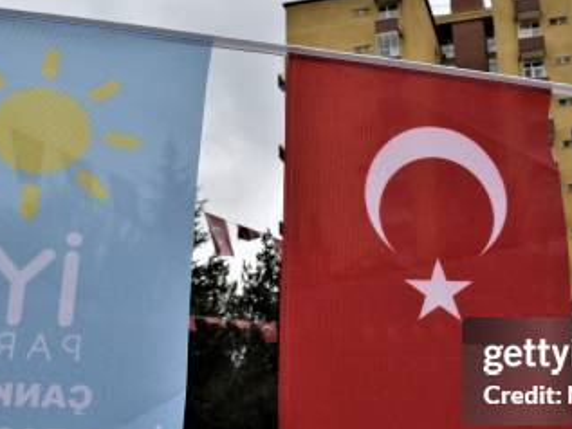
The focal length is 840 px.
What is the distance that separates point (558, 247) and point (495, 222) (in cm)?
36

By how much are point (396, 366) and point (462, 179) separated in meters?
1.02

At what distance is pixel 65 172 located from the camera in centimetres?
394

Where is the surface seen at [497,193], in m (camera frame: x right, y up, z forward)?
(1.09, 0.11, 4.27)

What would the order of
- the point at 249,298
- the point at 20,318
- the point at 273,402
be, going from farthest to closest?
the point at 249,298
the point at 273,402
the point at 20,318

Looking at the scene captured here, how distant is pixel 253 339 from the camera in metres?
32.4

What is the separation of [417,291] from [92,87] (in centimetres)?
185

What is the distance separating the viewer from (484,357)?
4.07 meters

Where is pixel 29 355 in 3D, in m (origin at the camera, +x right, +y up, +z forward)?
(-1.12, -0.62, 3.78)

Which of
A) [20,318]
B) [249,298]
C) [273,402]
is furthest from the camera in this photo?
[249,298]

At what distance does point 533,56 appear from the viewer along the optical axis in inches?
2059

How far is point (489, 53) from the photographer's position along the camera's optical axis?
186 ft

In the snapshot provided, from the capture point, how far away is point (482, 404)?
404cm

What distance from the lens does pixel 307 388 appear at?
4078 millimetres

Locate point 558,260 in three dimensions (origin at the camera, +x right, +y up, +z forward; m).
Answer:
(1.41, -0.24, 4.25)

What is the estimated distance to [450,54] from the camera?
195 ft

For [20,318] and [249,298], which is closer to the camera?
[20,318]

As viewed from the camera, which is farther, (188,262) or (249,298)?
(249,298)

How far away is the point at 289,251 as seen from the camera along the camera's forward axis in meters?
4.13

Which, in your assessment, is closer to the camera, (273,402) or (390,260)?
(390,260)

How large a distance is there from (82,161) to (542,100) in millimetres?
2369

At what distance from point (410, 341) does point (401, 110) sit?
1198 mm

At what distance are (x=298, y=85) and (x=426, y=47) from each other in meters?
53.7
